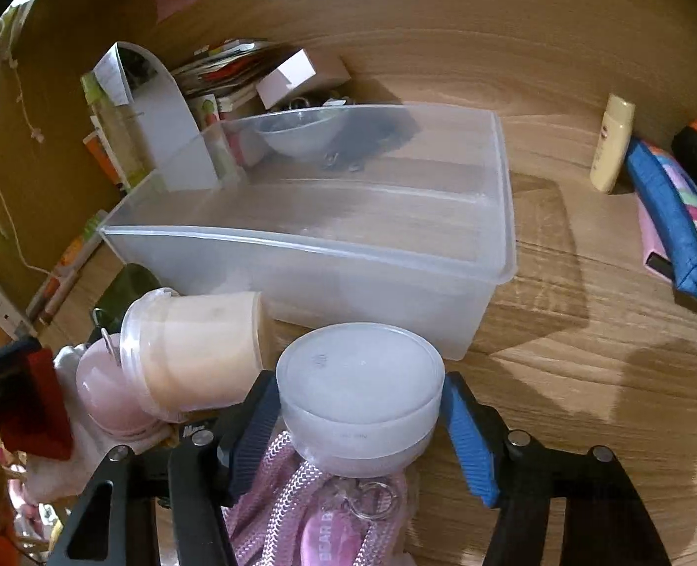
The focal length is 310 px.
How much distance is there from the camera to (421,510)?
10.3cm

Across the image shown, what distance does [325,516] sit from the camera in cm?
9.0

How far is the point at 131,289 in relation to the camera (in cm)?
18.1

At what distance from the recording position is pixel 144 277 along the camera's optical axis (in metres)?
0.189

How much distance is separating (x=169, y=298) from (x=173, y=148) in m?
0.267

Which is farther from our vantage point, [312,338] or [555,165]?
[555,165]

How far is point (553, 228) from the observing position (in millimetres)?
197

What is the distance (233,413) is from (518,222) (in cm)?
22.4

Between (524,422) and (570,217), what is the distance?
180 mm

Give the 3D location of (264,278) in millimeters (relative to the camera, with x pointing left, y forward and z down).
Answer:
(40, 143, -3)

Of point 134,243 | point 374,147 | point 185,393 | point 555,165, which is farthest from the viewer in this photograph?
point 555,165

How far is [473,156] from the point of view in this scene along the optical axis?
200mm

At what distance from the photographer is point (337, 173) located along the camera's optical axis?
267 millimetres

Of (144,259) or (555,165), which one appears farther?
(555,165)

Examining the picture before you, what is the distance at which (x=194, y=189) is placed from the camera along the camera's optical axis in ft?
0.809

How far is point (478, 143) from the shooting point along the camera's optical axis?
0.189 metres

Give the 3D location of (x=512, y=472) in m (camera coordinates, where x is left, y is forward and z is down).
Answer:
(-0.041, 0.057, 0.047)

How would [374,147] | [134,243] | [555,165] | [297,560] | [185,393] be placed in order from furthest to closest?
[555,165] > [374,147] > [134,243] > [185,393] > [297,560]

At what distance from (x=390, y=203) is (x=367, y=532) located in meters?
0.223

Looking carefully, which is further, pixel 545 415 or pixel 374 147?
pixel 374 147

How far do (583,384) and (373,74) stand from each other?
340mm

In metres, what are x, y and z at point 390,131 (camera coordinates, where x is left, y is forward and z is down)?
(-0.031, 0.211, -0.115)

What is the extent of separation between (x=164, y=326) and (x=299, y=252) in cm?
6.8
